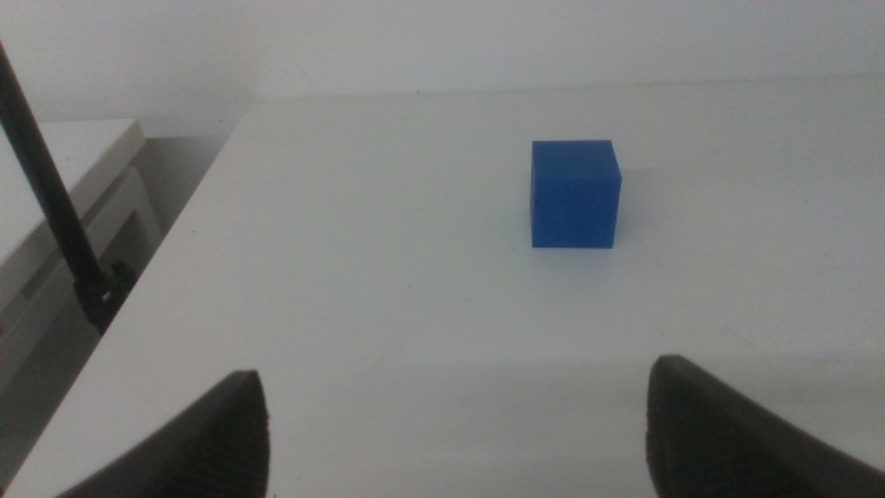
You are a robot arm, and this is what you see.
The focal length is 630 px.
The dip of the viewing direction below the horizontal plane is 34°.
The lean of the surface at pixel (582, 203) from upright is 5°.
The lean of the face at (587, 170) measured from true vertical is 88°.
